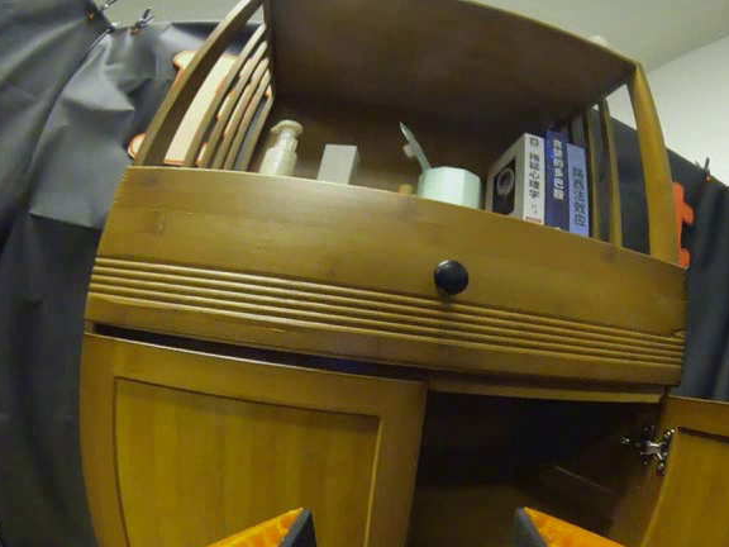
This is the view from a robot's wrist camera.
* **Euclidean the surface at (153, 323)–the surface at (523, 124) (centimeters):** 68.3
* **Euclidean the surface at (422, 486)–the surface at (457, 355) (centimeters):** 34.2
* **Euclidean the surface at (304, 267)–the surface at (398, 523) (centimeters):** 23.5
